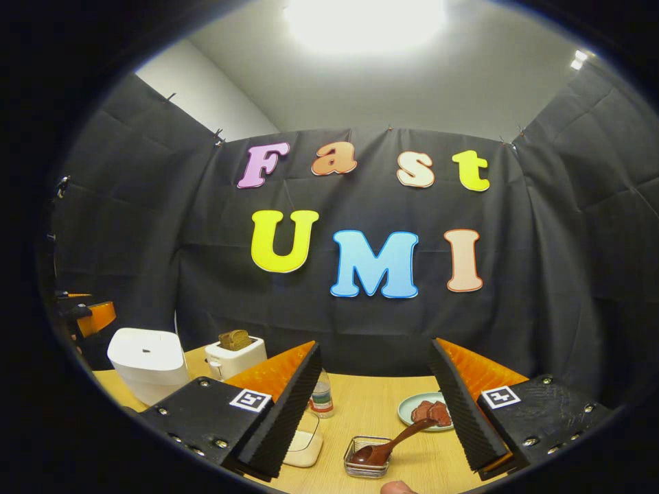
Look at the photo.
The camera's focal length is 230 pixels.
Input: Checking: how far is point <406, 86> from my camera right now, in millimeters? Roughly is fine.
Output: 1621
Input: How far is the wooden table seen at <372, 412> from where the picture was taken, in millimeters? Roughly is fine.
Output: 433
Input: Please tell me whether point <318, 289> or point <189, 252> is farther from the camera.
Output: point <189, 252>
